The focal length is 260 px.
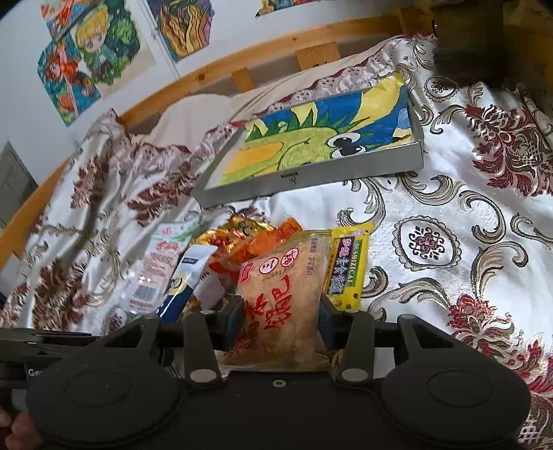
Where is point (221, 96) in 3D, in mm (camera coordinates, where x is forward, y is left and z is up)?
(618, 161, 388)

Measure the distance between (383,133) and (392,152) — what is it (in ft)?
0.36

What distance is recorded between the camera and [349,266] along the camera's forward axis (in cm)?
23.0

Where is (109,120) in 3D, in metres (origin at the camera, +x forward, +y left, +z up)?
(0.613, 0.529, 0.369)

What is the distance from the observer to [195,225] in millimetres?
378

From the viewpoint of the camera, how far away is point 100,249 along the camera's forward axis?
0.42 m

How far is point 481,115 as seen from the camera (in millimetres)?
249

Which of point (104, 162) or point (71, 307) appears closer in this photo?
point (71, 307)

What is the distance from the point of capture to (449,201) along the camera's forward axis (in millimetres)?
236

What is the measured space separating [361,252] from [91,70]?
3.352ft

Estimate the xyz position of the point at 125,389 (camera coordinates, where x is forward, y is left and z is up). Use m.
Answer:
(0.044, 0.035, -0.034)

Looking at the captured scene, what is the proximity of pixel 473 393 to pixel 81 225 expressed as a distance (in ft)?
2.03

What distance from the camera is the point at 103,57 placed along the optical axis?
559 mm

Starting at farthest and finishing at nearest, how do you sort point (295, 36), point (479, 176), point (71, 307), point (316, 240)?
point (295, 36), point (71, 307), point (479, 176), point (316, 240)

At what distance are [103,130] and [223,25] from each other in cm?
46.4

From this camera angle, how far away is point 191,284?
19.1 centimetres

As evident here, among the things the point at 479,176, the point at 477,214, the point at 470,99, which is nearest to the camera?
the point at 477,214

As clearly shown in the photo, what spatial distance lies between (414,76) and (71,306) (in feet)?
2.42

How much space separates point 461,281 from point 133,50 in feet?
3.21

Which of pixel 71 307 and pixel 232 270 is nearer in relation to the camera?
pixel 232 270

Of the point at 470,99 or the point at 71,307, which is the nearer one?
the point at 470,99

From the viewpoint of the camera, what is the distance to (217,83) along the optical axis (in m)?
0.64

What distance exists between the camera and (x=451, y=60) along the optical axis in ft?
0.84
